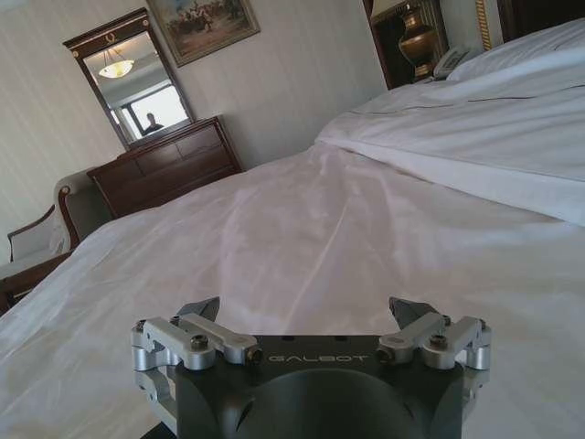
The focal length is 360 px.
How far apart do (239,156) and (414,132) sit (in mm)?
2868

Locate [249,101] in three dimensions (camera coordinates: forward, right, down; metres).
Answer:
(3.320, -0.356, -1.134)

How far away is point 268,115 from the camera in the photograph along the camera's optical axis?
337.6cm

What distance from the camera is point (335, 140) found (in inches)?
48.30

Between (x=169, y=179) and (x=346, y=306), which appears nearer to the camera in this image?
(x=346, y=306)

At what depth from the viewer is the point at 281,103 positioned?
3.35 m

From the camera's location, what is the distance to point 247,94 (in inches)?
129.95

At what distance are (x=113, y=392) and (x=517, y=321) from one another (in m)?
0.44

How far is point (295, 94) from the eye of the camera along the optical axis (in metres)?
3.34

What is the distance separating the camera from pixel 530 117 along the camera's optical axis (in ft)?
1.67

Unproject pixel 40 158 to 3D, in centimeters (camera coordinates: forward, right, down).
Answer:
(327.8, -228.6, -59.7)

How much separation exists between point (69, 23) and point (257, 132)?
1.80 m

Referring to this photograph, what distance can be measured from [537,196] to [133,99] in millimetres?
3418

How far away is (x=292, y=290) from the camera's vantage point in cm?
48.7

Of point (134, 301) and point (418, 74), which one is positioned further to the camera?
point (418, 74)

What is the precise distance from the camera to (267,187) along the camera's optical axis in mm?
976

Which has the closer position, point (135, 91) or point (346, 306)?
point (346, 306)

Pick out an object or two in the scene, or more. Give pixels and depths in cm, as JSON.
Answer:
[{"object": "bed", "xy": [302, 230], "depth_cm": 64.7}]
